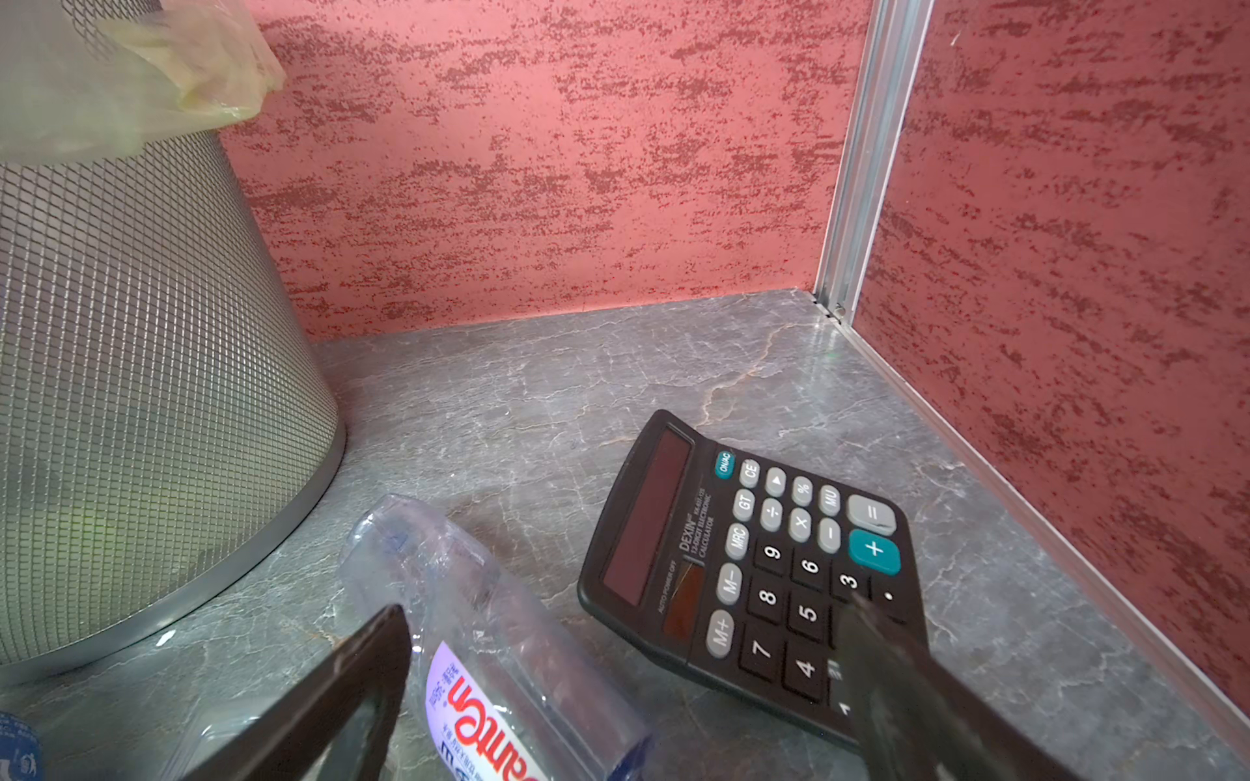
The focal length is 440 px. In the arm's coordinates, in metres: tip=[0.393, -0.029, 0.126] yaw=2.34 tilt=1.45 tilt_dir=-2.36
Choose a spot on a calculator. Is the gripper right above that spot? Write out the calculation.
Calculator: pixel (744, 561)
Going straight down, the gripper lands at: (632, 758)
Gap right in the picture ≈ 0.054 m
Gap up in the picture ≈ 0.076 m
Picture right, in the arm's axes = (cos(yaw), sin(yaw)) = (cos(2.34), sin(2.34)) = (-0.696, 0.718)
Picture up, in the arm's axes = (-sin(yaw), cos(yaw)) = (-0.718, -0.696)
Move = gap right * picture right + gap up * picture up = 0.054 * (-0.696, 0.718) + 0.076 * (-0.718, -0.696) = (-0.092, -0.014) m
Goal = tip + move = (0.393, -0.029) + (-0.092, -0.014) = (0.301, -0.043) m
Distance to move = sqrt((-0.092)^2 + (-0.014)^2) = 0.093 m
Lined up (within 0.02 m)? 0.093 >= 0.02, so no
